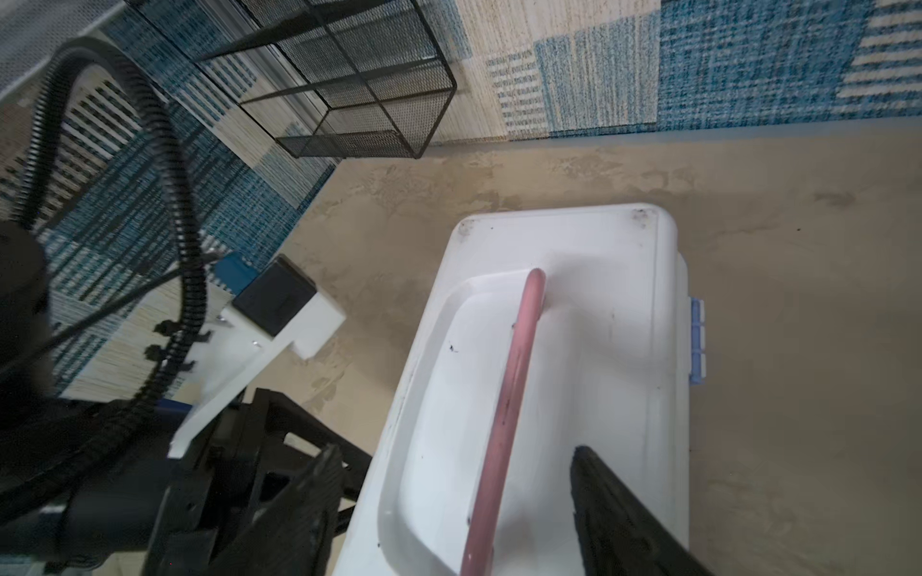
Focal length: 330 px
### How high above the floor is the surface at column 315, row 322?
18 cm

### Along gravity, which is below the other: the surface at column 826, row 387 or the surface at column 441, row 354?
the surface at column 826, row 387

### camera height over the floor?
28 cm

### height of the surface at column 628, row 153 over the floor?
0 cm

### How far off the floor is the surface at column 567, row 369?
13 cm

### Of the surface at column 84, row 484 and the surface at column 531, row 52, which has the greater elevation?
the surface at column 84, row 484

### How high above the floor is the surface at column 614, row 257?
13 cm

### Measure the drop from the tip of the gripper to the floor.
19 cm

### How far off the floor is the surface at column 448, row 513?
13 cm

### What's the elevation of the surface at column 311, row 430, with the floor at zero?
13 cm

